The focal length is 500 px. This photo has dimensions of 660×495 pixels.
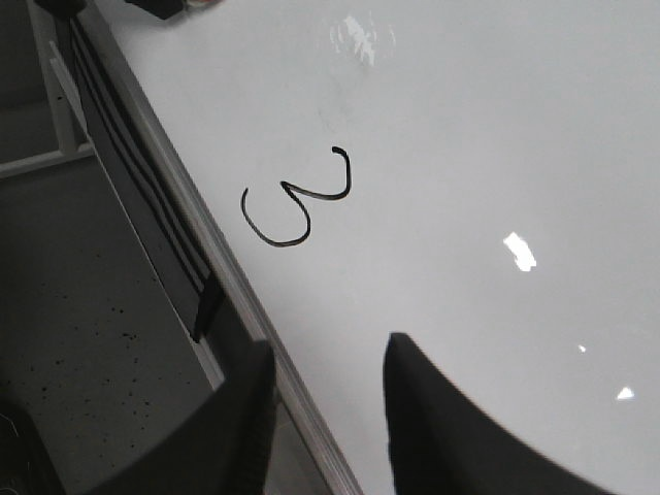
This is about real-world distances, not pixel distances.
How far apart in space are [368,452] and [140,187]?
440 mm

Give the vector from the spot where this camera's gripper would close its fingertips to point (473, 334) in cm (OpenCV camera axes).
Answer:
(8.0, 2.4, 17.4)

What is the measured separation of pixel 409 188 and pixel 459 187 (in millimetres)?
30

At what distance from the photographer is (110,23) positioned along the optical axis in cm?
42.0

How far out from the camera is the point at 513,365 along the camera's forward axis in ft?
0.924

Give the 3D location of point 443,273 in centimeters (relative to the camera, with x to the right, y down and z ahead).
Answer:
(6.5, 2.2, 29.9)

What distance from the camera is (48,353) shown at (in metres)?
1.051

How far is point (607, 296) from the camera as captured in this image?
0.853 ft

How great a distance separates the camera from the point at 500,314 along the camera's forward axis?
0.284 meters

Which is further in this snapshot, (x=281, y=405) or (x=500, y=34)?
(x=281, y=405)

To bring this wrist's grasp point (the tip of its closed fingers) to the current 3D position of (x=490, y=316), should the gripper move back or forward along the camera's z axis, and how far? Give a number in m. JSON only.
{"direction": "forward", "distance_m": 0.170}

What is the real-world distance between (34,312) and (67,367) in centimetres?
14.4

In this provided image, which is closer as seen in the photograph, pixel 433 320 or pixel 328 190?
pixel 433 320

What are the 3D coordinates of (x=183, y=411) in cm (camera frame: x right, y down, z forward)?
(-31.7, 36.7, 106.6)

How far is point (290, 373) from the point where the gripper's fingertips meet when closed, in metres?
0.238

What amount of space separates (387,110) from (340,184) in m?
0.054

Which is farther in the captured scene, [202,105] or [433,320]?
[202,105]

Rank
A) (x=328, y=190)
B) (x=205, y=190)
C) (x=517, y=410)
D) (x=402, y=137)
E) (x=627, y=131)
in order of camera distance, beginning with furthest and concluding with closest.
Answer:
(x=205, y=190), (x=328, y=190), (x=402, y=137), (x=517, y=410), (x=627, y=131)

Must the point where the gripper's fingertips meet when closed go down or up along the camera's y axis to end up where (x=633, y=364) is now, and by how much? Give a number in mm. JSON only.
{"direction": "down", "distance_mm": 32}

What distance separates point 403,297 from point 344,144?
10.5 centimetres

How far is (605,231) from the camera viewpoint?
10.24 inches

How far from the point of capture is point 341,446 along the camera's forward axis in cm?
33.0

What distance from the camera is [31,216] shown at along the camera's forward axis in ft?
3.850

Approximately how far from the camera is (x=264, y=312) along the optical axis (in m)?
0.356

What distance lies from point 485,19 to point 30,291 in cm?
113.1

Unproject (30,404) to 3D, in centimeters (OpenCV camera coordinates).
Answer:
(-59.3, 32.8, 99.4)

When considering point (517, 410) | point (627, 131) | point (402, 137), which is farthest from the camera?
point (402, 137)
